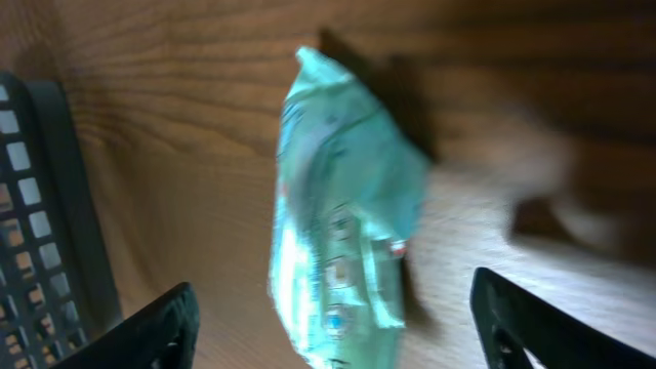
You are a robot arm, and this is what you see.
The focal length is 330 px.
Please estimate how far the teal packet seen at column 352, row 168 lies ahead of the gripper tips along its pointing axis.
About 24 mm.
